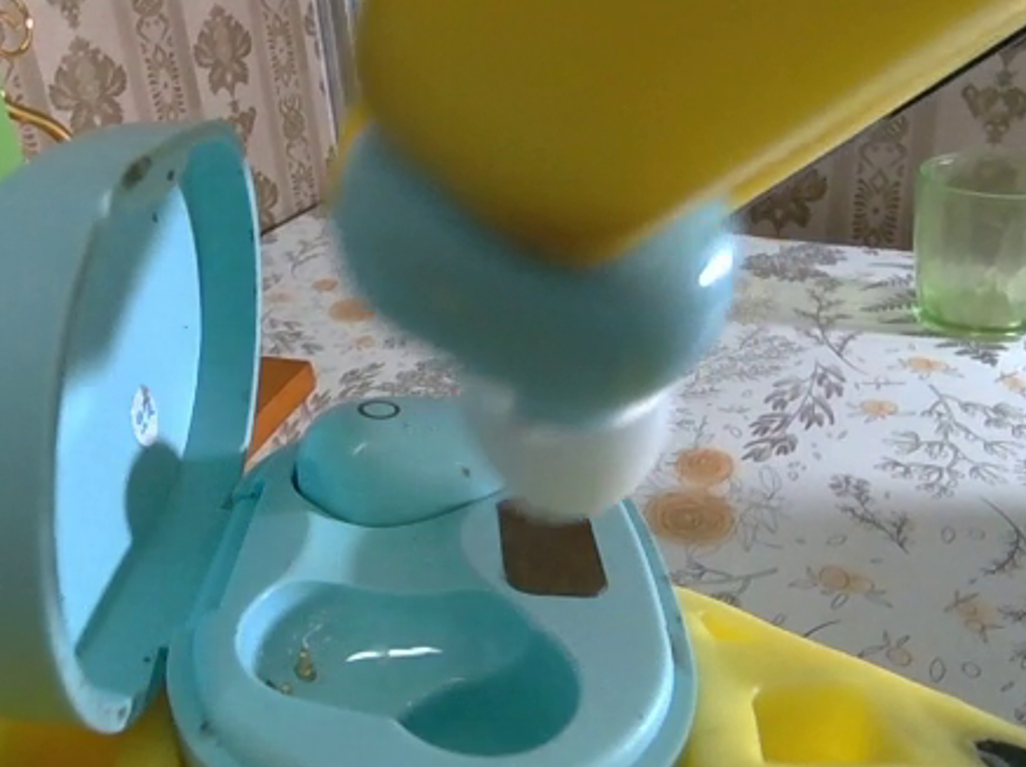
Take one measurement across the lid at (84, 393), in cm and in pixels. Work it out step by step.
Physical size: about 3.9 cm
Edge pixels: (37, 718), (123, 128)
Size in pixels = sqrt((123 - 37)^2 + (718 - 128)^2) = 596 px
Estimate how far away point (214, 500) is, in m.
0.090
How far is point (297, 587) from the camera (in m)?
0.071
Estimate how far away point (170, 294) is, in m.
0.090
